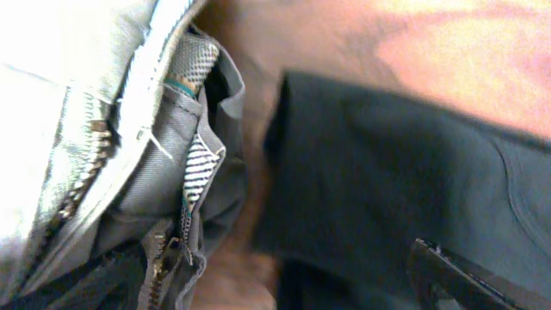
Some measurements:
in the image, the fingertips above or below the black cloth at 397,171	Below.
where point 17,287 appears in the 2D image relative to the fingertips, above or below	Below.
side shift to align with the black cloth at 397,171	6 cm right.
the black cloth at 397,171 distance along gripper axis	5 cm.
